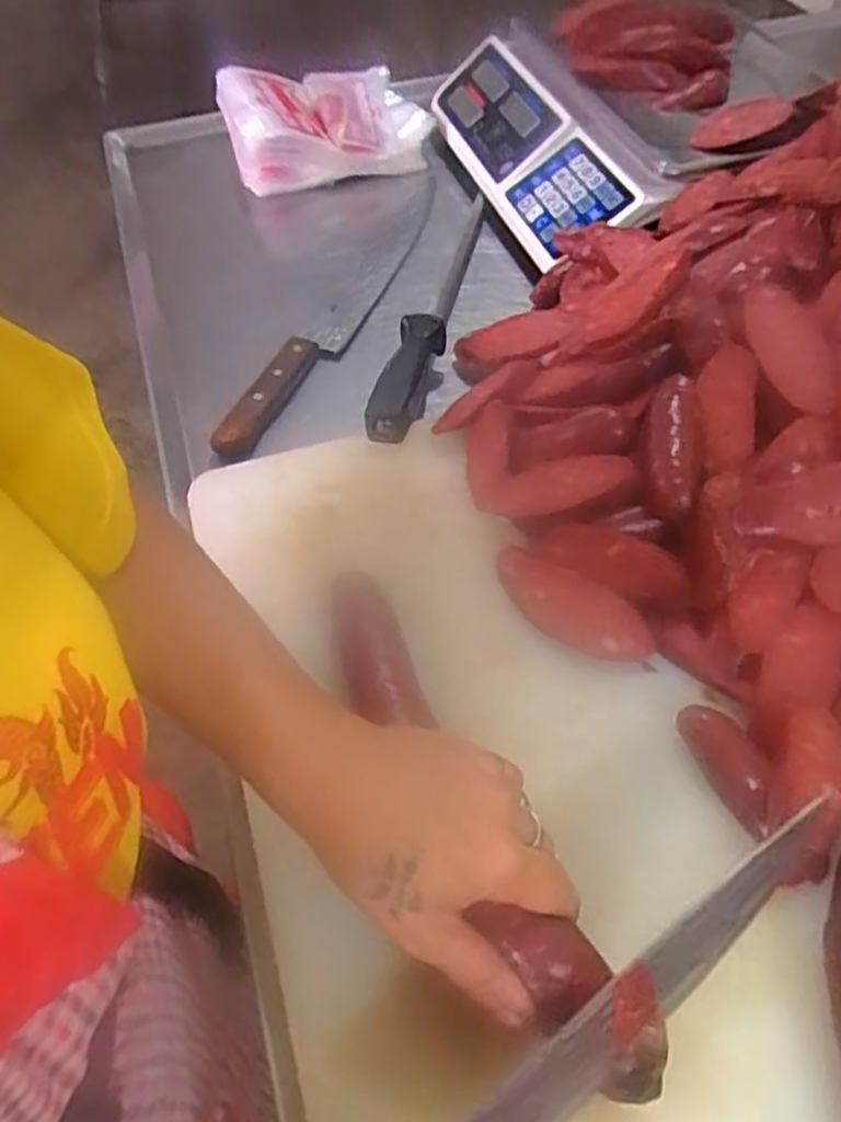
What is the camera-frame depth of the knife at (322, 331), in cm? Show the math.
Opposite edges: (433, 198), (219, 463)
Physical size across the line of sight ≈ 29.0 cm
Size in the image = √((433 - 219)² + (463 - 198)²) = 341 px
Focal length ≈ 770 px
Depth = focal length · physical size / size in the image = 770 · 29.0 / 341 = 65.5 cm
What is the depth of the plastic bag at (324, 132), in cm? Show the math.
Opposite edges: (224, 124), (433, 124)
Physical size across the line of sight ≈ 21.6 cm
Size in the image = 433 - 224 = 209 px
Depth = focal length · physical size / size in the image = 770 · 21.6 / 209 = 79.6 cm
